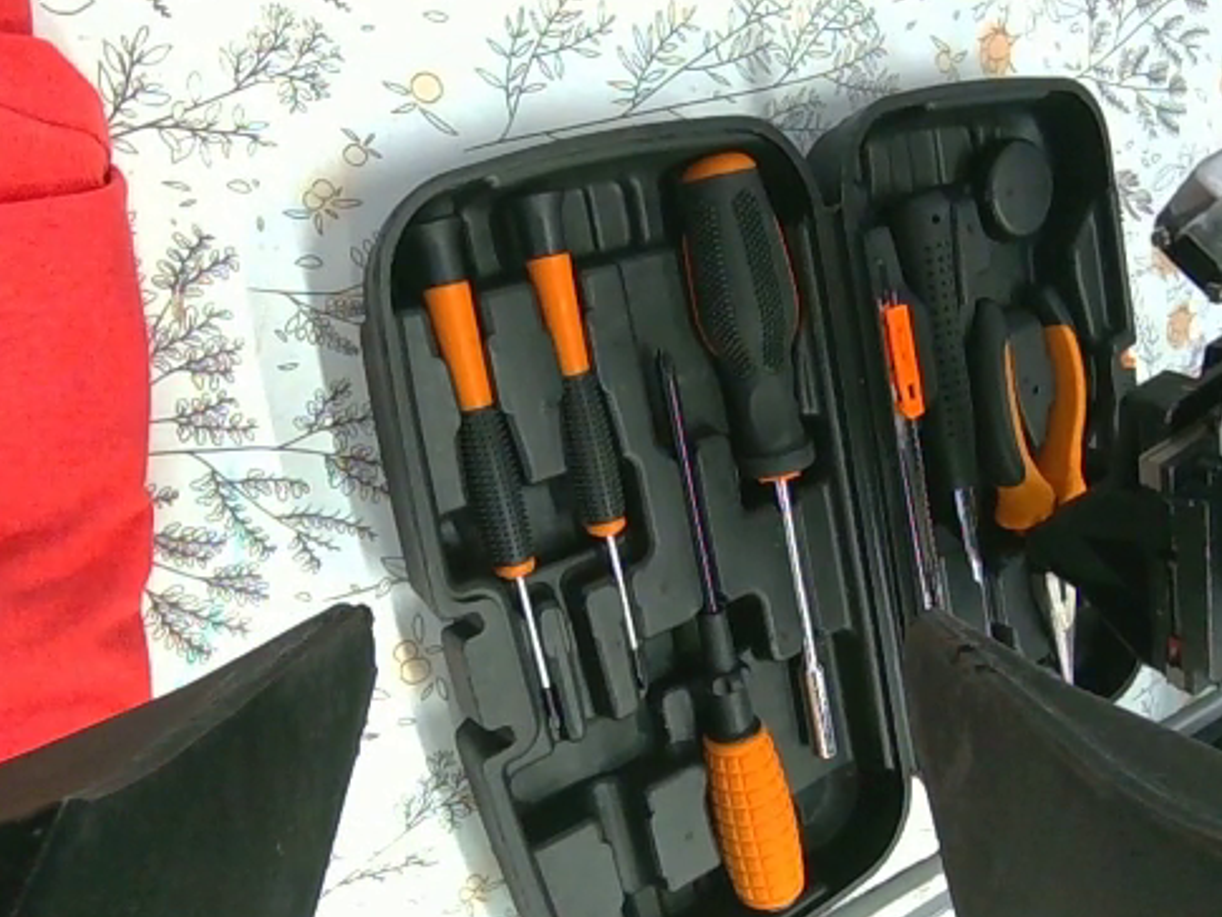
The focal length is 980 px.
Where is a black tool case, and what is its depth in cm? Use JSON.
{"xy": [593, 812], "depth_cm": 28.8}
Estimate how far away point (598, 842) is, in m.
0.28
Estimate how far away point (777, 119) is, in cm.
32.1
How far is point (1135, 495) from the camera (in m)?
0.31
